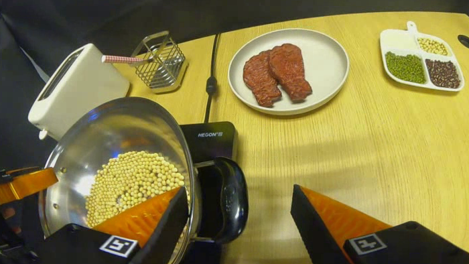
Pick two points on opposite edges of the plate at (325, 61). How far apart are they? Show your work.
Physical size ≈ 20.2 cm
Opposite edges: (228, 71), (348, 71)
Size in pixels = 348 − 228 = 120 px
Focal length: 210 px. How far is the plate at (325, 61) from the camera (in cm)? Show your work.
Distance from the camera = focal length × physical size / size in pixels = 210 × 20.2 / 120 = 35.4 cm
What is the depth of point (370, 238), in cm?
6.4
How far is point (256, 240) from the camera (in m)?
0.211
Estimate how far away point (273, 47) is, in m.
0.366
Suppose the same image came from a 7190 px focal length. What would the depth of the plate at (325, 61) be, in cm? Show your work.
Distance from the camera = focal length × physical size / size in pixels = 7190 × 20.2 / 120 = 1210.3 cm
